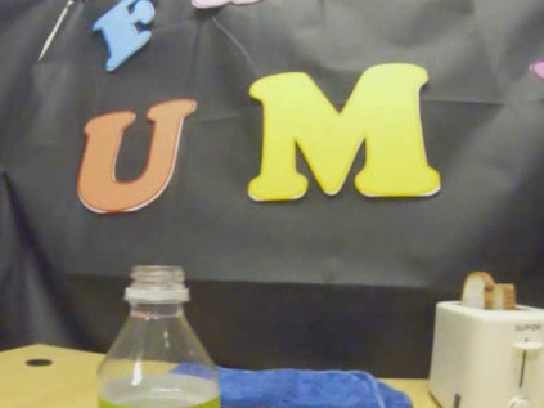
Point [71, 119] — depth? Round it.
103 centimetres.
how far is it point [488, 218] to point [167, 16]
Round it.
102 centimetres.
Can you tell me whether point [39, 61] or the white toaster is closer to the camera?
The white toaster.
